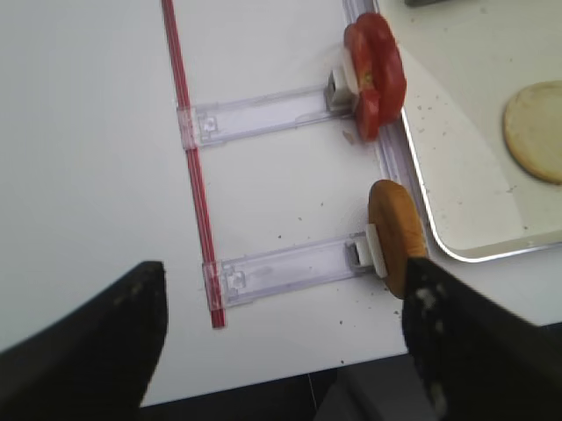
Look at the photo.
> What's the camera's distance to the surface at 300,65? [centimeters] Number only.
39.4
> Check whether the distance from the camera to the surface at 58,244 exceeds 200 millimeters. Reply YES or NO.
YES
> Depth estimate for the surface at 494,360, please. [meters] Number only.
0.073
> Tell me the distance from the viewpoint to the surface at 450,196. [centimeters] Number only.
36.8
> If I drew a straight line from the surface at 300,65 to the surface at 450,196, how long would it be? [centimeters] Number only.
17.6
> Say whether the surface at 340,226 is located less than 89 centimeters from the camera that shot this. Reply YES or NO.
YES
